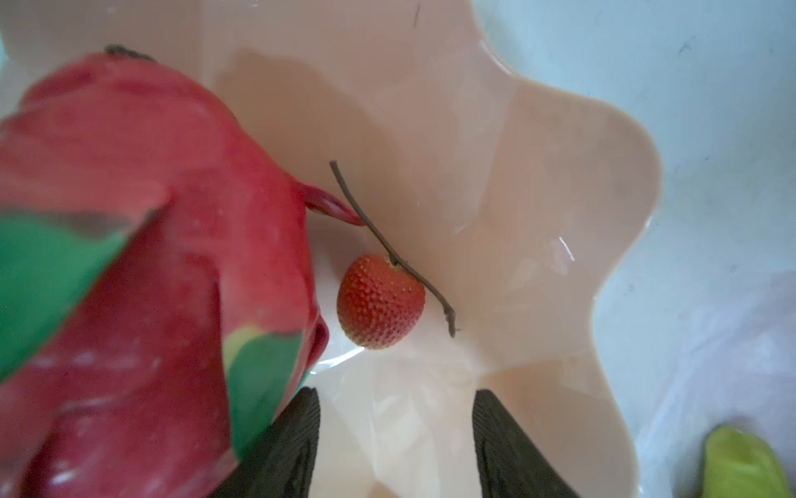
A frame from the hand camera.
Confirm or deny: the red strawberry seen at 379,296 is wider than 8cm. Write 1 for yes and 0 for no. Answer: 0
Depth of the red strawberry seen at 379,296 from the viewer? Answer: 11.2cm
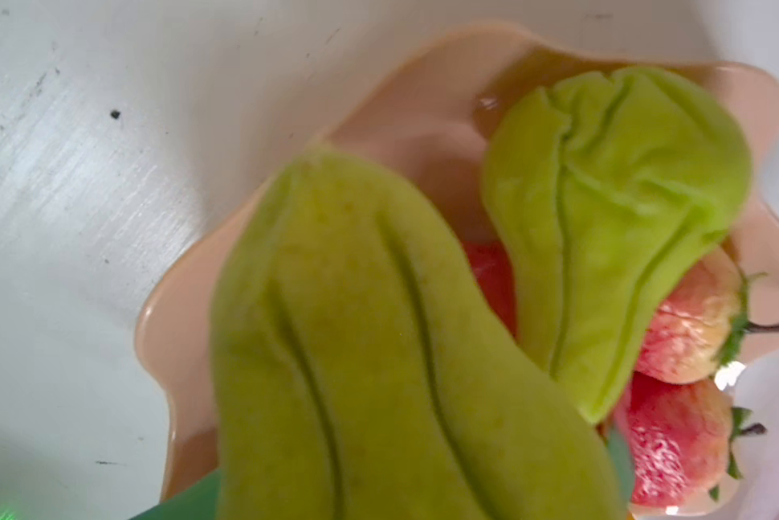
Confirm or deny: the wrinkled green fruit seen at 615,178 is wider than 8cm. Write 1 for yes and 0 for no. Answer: 0
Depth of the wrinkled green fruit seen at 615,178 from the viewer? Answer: 12.6cm
